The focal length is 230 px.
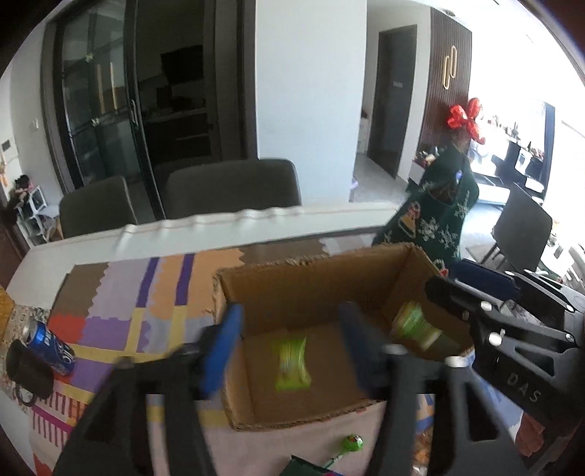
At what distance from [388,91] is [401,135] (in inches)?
32.15

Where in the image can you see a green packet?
(293, 363)

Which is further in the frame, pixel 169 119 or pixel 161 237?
pixel 169 119

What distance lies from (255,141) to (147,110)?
8.900 ft

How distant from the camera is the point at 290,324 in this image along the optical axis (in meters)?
0.30

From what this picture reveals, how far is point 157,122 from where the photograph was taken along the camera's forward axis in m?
2.39

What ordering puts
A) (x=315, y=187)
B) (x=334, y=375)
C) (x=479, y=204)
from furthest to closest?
1. (x=479, y=204)
2. (x=315, y=187)
3. (x=334, y=375)

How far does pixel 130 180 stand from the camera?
4.061 ft

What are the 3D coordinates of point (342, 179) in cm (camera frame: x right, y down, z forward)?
(34.8, -45.3, 140.3)

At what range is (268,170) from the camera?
572mm

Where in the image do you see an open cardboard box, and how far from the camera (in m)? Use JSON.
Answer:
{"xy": [322, 278], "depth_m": 0.243}

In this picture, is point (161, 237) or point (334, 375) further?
point (161, 237)

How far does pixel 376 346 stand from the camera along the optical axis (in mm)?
82

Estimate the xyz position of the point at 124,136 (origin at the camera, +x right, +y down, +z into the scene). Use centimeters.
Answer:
(-106.9, -72.6, 102.8)

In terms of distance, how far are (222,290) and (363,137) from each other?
3555 millimetres

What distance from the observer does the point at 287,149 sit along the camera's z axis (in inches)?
47.56

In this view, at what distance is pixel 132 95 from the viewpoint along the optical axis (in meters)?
0.85

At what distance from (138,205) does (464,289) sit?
1.80 m

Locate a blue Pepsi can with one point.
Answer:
(49, 342)

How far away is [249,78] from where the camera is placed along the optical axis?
0.89m

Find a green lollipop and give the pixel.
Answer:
[351, 443]
